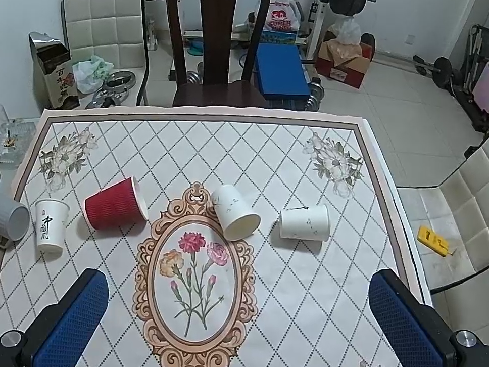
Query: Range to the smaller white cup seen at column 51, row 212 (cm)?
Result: 51.0 centimetres
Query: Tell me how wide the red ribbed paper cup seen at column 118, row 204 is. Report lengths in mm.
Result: 73 millimetres
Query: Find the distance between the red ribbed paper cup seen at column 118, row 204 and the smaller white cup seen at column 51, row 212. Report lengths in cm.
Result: 14.1 centimetres
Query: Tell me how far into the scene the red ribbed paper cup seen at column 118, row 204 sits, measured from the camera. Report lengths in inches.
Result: 20.7 inches
